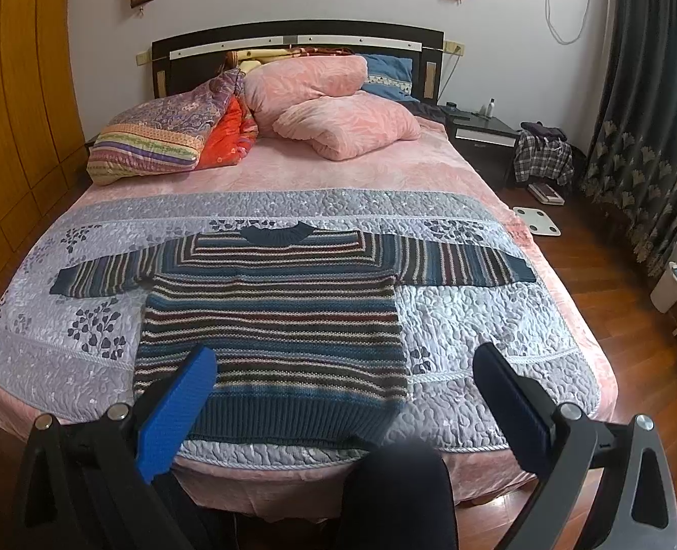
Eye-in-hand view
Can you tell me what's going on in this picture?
A striped sweater is spread out on a bed with pillows and bedding piled near the headboard, while two black gripper jaws with blue inner pads reach in from the bottom.
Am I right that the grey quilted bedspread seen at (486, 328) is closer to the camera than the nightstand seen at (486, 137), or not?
Yes.
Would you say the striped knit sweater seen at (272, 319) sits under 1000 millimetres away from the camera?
Yes.
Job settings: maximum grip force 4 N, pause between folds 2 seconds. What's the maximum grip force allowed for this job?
4 N
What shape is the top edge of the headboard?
It is a gently curved arch.
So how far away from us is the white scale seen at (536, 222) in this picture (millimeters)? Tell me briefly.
It's 1580 millimetres away.
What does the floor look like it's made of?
Reddish-brown wood
